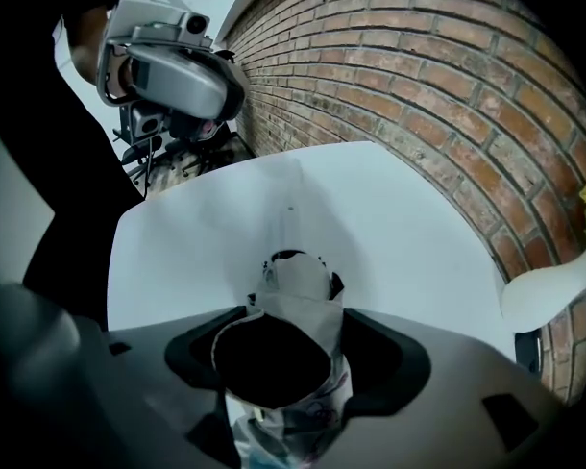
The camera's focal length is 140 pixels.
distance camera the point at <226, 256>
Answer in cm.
14.6 cm
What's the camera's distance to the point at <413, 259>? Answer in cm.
15.2 cm
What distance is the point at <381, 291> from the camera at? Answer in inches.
5.2 in
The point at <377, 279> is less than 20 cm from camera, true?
yes
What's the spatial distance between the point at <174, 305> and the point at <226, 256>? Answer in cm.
7.6 cm
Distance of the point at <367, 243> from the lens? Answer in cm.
16.4 cm
